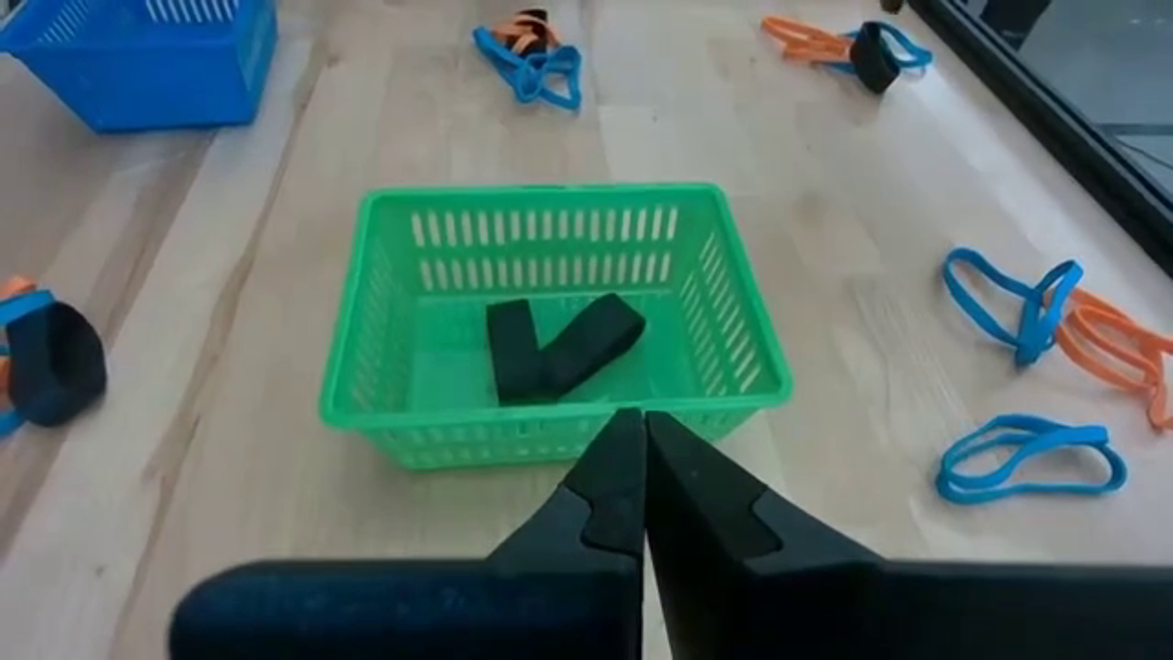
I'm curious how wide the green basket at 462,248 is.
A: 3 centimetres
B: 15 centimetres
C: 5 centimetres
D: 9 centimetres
B
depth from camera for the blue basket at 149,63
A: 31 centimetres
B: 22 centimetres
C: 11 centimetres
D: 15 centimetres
A
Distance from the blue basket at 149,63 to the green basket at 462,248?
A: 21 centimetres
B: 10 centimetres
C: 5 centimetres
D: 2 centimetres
A
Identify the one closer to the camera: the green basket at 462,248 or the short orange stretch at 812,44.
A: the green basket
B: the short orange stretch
A
